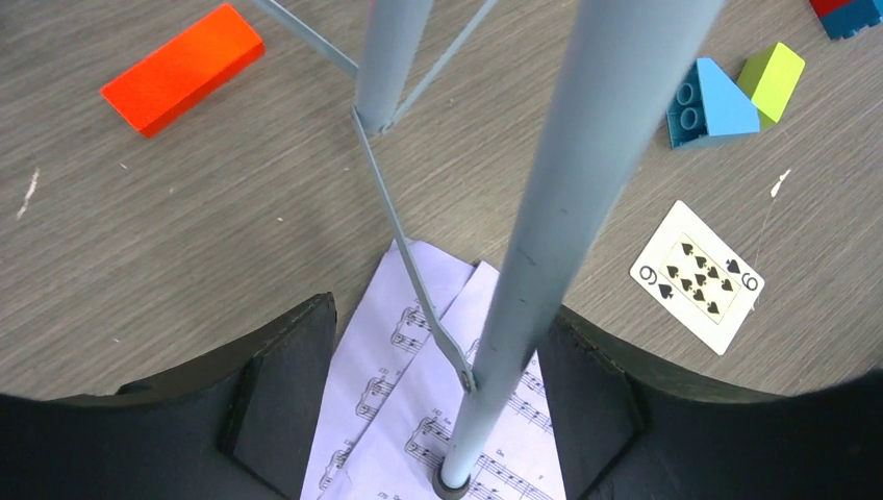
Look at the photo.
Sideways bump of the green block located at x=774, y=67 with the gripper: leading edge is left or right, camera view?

Right

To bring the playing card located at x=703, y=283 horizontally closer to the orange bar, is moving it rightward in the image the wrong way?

Yes

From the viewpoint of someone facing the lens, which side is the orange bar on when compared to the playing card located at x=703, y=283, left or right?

Right

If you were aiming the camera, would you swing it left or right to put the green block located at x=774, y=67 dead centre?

Right

